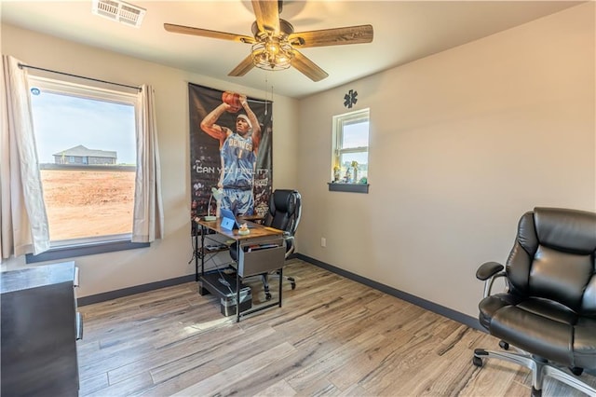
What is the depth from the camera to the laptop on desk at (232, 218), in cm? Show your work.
Opposite edges: (219, 222), (247, 222)
True span across the line of sight ≈ 28.8 cm
Apparent span = 247 − 219 = 28 px
Focal length ≈ 260 px
Depth = focal length × true span / apparent span = 260 × 28.8 / 28 = 267.4 cm
